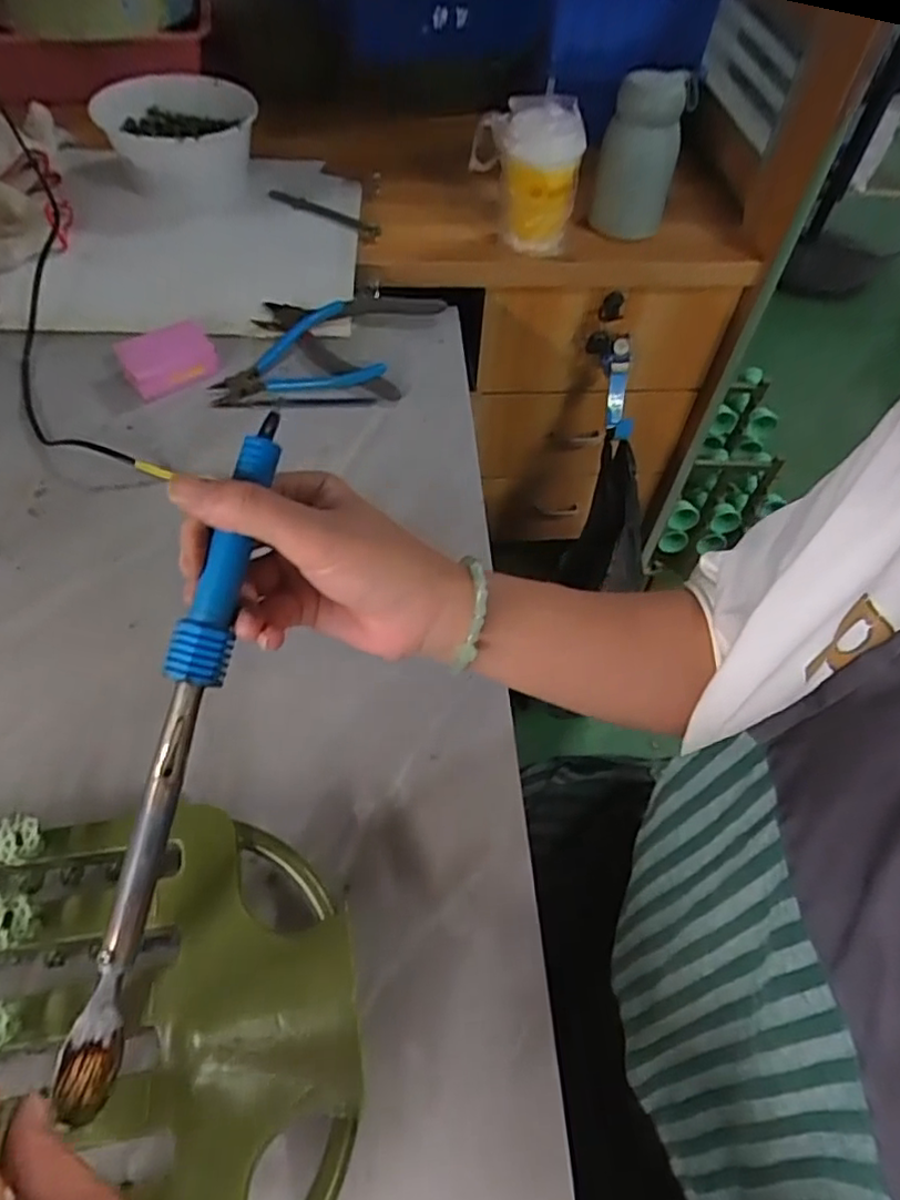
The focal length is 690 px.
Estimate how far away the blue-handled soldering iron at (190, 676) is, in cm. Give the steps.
Edge pixels: (262, 423), (73, 1127)
Physical size across the line of sight ≈ 30.8 cm
Apparent size = sqrt((262 - 73)^2 + (1127 - 423)^2) = 729 px
Distance = focal length * physical size / apparent size = 690 * 30.8 / 729 = 29.2 cm
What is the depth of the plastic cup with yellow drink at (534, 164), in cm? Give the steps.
Edge pixels: (527, 95), (527, 253)
Physical size across the line of sight ≈ 16.6 cm
Apparent size = 253 - 95 = 158 px
Distance = focal length * physical size / apparent size = 690 * 16.6 / 158 = 72.5 cm
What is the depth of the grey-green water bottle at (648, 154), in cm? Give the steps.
Edge pixels: (661, 70), (616, 239)
Physical size across the line of sight ≈ 18.4 cm
Apparent size = sqrt((661 - 616)^2 + (239 - 70)^2) = 175 px
Distance = focal length * physical size / apparent size = 690 * 18.4 / 175 = 72.5 cm
